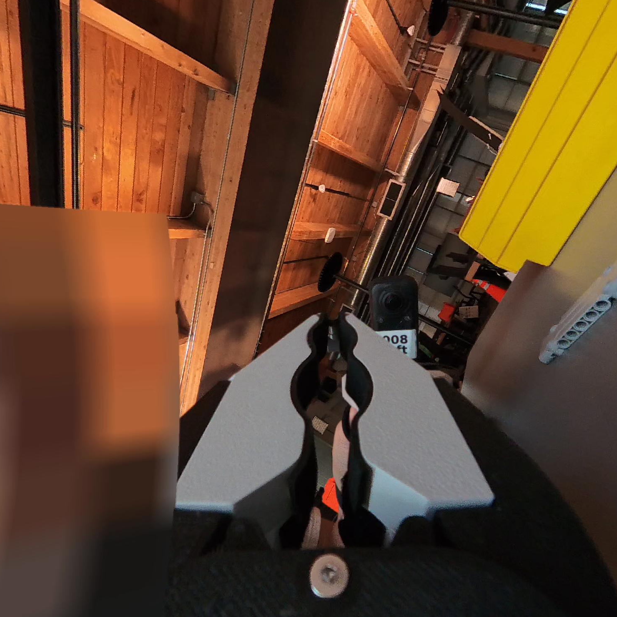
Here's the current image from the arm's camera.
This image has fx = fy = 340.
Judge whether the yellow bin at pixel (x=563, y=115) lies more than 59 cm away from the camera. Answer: No.
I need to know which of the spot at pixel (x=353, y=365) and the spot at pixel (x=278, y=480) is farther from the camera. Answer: the spot at pixel (x=353, y=365)
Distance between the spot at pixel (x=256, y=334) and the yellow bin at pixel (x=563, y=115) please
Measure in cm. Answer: It's about 349.5 cm.
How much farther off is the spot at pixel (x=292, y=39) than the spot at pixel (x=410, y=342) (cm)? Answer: The spot at pixel (x=292, y=39) is 254.7 cm farther back.
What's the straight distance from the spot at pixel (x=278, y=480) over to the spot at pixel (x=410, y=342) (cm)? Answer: Looks like 26.8 cm.
